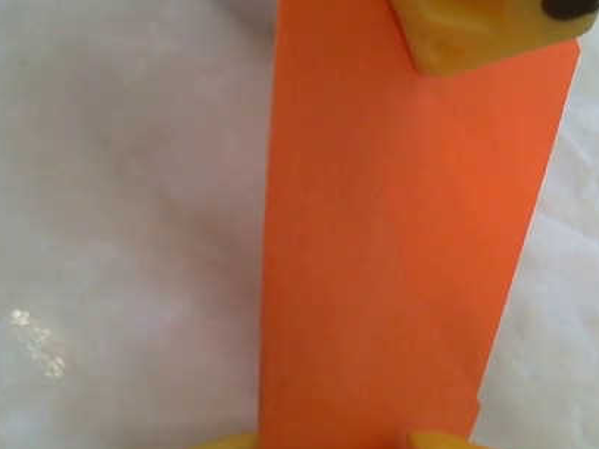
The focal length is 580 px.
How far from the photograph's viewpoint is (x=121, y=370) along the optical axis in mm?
99

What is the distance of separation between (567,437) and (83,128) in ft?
0.397

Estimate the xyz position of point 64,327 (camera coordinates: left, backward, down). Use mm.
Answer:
(39, -98, 17)

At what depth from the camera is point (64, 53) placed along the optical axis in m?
0.113

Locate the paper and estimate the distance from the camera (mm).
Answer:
(380, 249), 94 mm

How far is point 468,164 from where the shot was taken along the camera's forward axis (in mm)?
119

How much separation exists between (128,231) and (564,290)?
0.334 feet

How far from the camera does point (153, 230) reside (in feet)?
0.355

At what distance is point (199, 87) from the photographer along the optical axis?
0.121 m

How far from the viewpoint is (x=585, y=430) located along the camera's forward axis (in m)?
0.127

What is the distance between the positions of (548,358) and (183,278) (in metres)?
0.085

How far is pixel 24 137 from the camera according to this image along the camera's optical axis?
0.106 m

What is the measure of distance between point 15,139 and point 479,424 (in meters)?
0.106

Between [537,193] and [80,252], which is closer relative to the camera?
[80,252]

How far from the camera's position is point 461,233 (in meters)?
0.118

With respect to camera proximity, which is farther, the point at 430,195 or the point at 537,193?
the point at 537,193

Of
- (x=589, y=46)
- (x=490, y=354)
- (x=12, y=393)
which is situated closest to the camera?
(x=12, y=393)

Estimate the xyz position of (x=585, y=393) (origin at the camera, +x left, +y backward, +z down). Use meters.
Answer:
(-0.067, -0.131, 0.040)
